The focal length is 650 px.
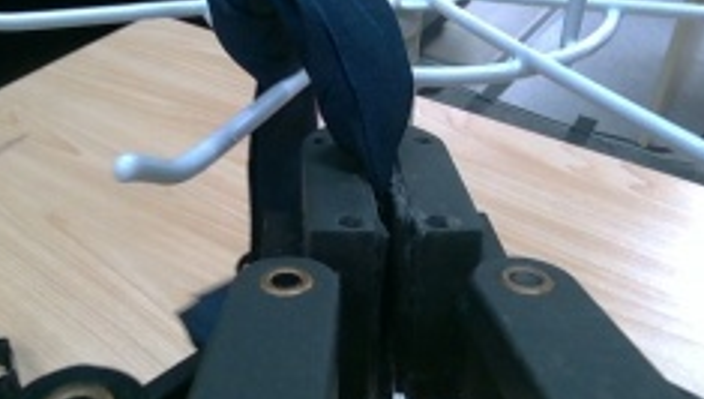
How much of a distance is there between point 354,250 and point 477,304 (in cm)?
1.6

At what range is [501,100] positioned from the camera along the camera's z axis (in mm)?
1725

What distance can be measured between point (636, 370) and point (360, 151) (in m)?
0.04

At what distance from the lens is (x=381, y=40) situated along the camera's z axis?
0.294 feet

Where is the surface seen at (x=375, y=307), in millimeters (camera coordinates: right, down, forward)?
(3, 13, 83)

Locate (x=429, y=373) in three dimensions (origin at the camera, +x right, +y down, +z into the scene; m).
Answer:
(0.010, 0.022, 0.086)

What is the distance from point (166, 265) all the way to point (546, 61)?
0.29 metres

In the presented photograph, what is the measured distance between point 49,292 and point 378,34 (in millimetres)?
314

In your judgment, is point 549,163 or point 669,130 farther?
point 549,163

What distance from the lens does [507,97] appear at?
1.73 metres

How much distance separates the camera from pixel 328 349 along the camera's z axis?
62mm

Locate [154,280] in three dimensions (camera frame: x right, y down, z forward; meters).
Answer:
(-0.108, 0.044, 0.355)

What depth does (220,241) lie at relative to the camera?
0.38m

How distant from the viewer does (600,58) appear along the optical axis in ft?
6.21

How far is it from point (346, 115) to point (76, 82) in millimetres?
485

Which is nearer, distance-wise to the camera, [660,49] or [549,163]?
[549,163]

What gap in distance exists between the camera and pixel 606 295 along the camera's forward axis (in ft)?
1.16

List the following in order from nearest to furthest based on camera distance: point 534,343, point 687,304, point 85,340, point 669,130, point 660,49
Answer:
point 534,343 → point 669,130 → point 85,340 → point 687,304 → point 660,49

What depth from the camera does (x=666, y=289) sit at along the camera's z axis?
35.7 cm

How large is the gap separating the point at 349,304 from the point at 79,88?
0.49 m

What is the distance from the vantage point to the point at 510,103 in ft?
5.60

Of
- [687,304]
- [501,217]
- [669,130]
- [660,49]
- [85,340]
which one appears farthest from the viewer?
[660,49]

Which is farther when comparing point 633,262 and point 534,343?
point 633,262
